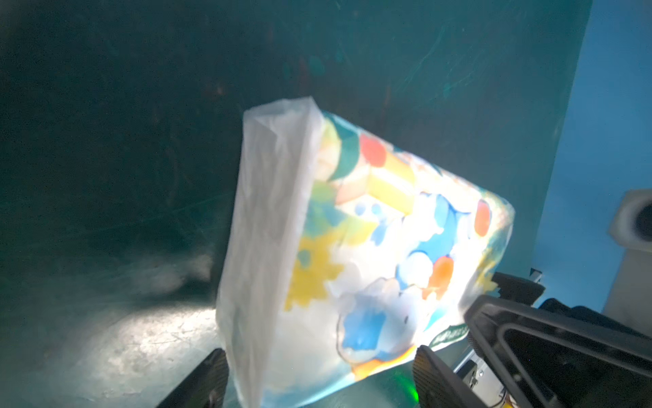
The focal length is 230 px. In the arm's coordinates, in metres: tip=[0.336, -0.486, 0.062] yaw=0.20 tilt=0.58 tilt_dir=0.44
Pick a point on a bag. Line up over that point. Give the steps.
Bag: pixel (367, 242)
Going straight down, the gripper lands at: (323, 341)
Error right in the image ≈ 0.006 m
Error up in the image ≈ 0.049 m
Image right, in the arm's axes = (cos(yaw), sin(yaw)) = (cos(0.20), sin(0.20)) = (0.980, 0.199)
Image up, in the arm's axes = (-sin(yaw), cos(yaw)) = (-0.199, 0.980)
Move = error right * image right + error up * image up = 0.006 * (0.980, 0.199) + 0.049 * (-0.199, 0.980) = (-0.004, 0.049) m
New position = tip + move = (0.336, -0.486) + (-0.004, 0.049) = (0.332, -0.437) m
Distance to move = sqrt((-0.004)^2 + 0.049^2) = 0.049 m
Already lined up (within 0.02 m)? 0.049 >= 0.02, so no
